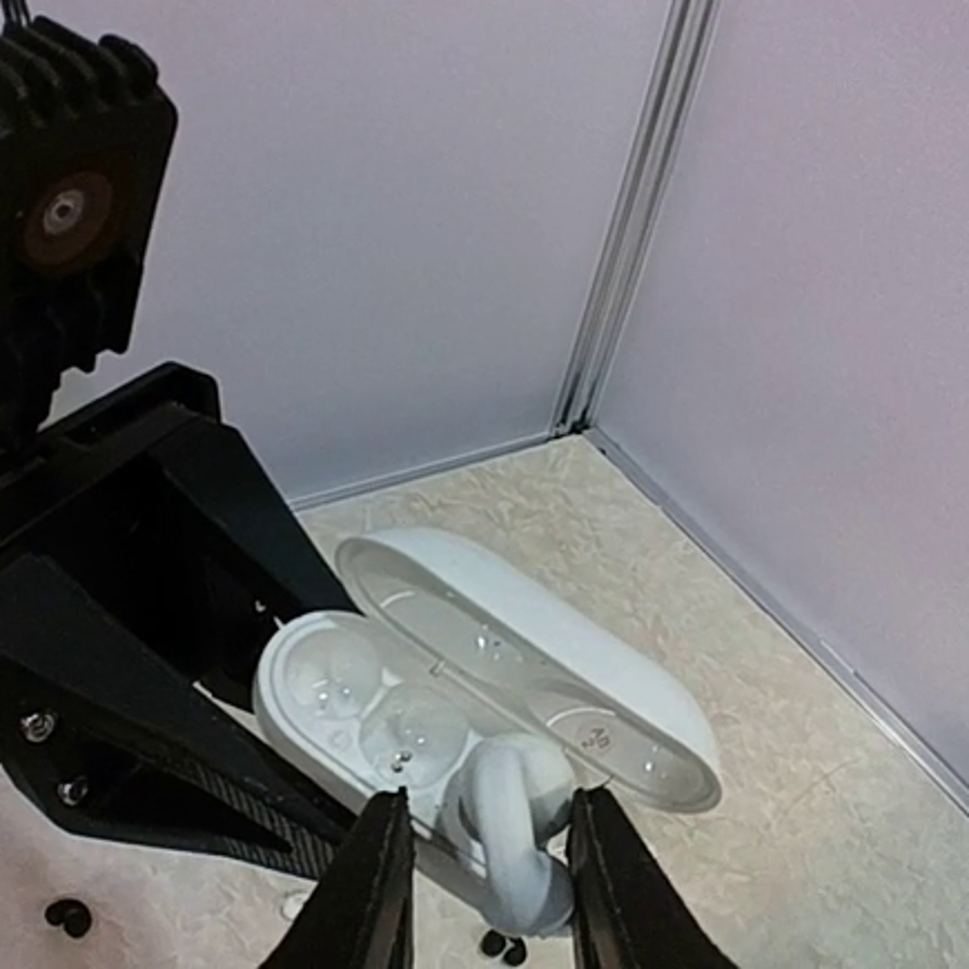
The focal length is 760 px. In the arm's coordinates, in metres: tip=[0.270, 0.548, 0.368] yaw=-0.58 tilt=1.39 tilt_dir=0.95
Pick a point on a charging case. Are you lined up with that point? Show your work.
Charging case: at (464, 656)
Where the gripper would land if lowered straight down: (489, 823)
Offset right in the picture ≈ -0.005 m
Offset up in the picture ≈ 0.023 m
Picture right, in the arm's axes = (cos(yaw), sin(yaw)) = (cos(-0.58), sin(-0.58)) = (0.836, -0.548)
Picture up, in the arm's axes = (-sin(yaw), cos(yaw)) = (0.548, 0.836)
Move = offset right × picture right + offset up × picture up = -0.005 × (0.836, -0.548) + 0.023 × (0.548, 0.836) = (0.008, 0.022) m
Goal = tip + move = (0.270, 0.548) + (0.008, 0.022) = (0.278, 0.570) m
Distance to move = √(0.008² + 0.022²) = 0.023 m
Lined up (within 0.02 m)? 0.023 ≥ 0.02, so no
